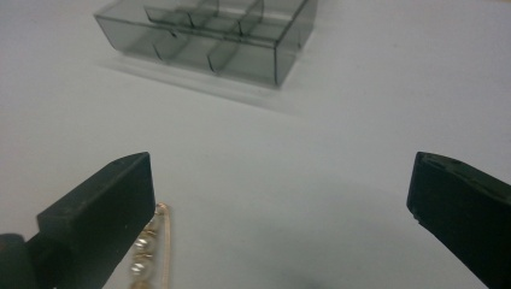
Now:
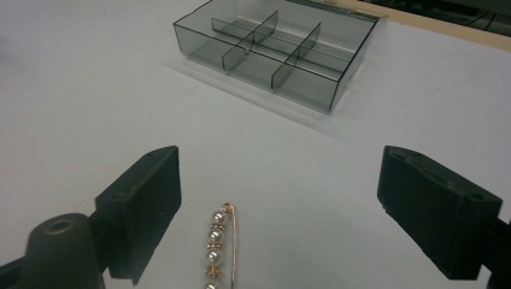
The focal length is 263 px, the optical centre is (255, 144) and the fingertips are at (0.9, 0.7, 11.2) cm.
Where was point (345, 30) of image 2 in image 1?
[289, 1]
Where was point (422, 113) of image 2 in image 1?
[380, 73]
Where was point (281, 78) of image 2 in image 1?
[223, 59]
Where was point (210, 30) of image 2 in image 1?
[145, 21]
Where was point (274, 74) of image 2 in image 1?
[210, 53]
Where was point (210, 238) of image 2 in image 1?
[136, 248]
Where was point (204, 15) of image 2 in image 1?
[135, 5]
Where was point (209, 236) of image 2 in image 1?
[135, 245]
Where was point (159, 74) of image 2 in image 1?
[93, 74]
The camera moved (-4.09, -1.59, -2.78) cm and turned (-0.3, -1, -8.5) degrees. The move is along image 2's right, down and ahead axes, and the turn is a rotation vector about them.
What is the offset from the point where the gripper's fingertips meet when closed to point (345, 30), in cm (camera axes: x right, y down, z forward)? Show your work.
Match in image 1: (289, 1)
Lens distortion: small
Corrected for the turn = (289, 1) rotated by (0.3, 1, 8.5) degrees = (315, 6)
Disparity in x = 315 - 345 = -30 px
Pixels from centre = 315 - 255 = 60 px
Depth = (focal length * move right - pixels from centre * move ahead) / disparity = (263 * (-4.09) - 60 * (-2.78)) / (-30) = (-1075.67 - (-166.8)) / (-30) = -908.87 / (-30) = 30.3 cm
Right of the camera = (x - centre x) * depth / focal length = (345 - 255) * 30.3 / 263 = 10.4 cm
Down from the camera = (y - centre y) * depth / focal length = (30 - 144) * 30.3 / 263 = -13.1 cm
From the fingertips = (right, down, depth) - fingertips = (10.4, -13.1, 30.3) - (0.9, 0.7, 11.2) = (9.5, -13.8, 19.1) cm
If I closed now, would that point be between the fingertips? no
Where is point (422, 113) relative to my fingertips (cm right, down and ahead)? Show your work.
Match in image 1: (380, 73)
Lens distortion: small
Corrected for the turn = (380, 73) rotated by (0.3, 1, 8.5) degrees = (395, 91)
Disparity in x = 395 - 422 = -27 px
Pixels from centre = 395 - 255 = 140 px
Depth = (focal length * move right - pixels from centre * move ahead) / disparity = (263 * (-4.09) - 140 * (-2.78)) / (-27) = (-1075.67 - (-389.2)) / (-27) = -686.47 / (-27) = 25.4 cm
Right of the camera: about 16.4 cm
Down from the camera: about -3.0 cm
From the fingertips = (right, down, depth) - fingertips = (16.4, -3.0, 25.4) - (0.9, 0.7, 11.2) = (15.5, -3.7, 14.2) cm
If I closed now, would that point be between the fingertips? no
